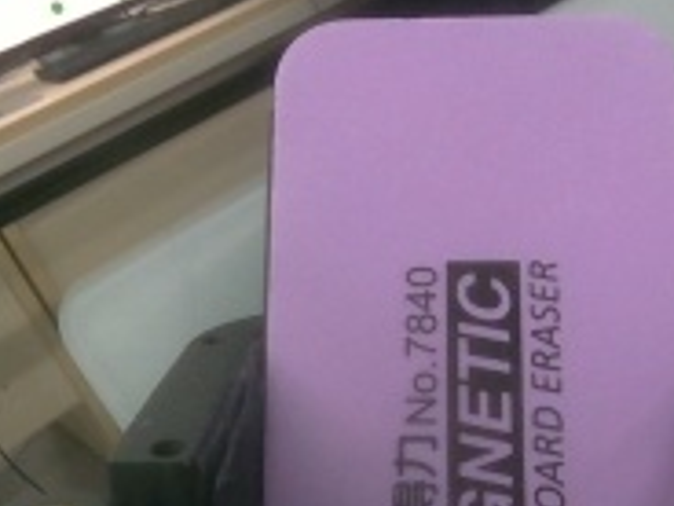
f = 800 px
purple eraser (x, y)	[496, 419]
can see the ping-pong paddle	no
